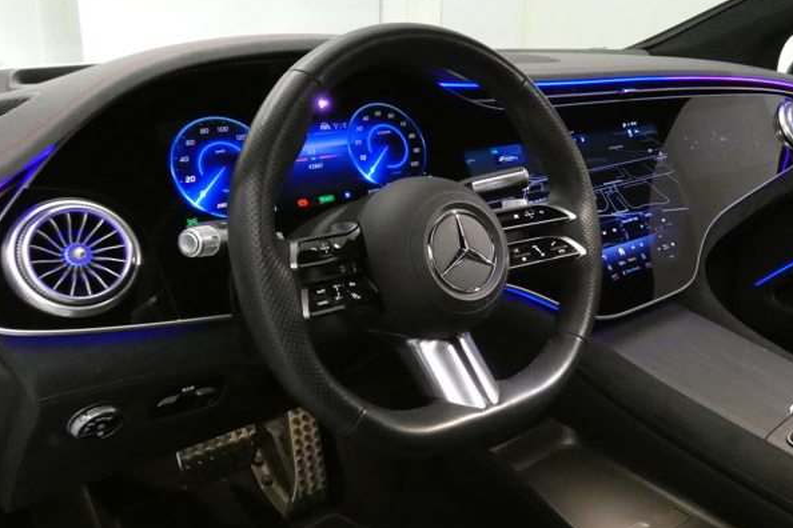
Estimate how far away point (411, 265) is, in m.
0.620
